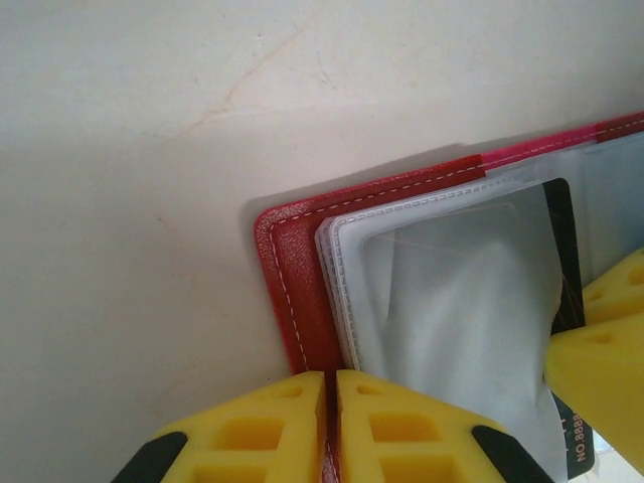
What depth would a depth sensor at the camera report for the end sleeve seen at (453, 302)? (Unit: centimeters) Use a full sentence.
The end sleeve seen at (453, 302) has a depth from the camera of 9.6 cm.
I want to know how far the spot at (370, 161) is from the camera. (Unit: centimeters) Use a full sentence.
The estimated depth of the spot at (370, 161) from the camera is 9.4 cm.
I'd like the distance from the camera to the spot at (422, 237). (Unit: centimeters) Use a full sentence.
The camera is separated from the spot at (422, 237) by 9.2 cm.
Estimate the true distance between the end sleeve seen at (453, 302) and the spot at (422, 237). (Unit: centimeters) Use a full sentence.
The distance from the end sleeve seen at (453, 302) to the spot at (422, 237) is 1.8 cm.
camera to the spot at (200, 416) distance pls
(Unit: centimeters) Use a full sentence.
In this image, the depth of the spot at (200, 416) is roughly 6.9 cm.
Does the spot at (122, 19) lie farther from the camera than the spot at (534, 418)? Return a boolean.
False
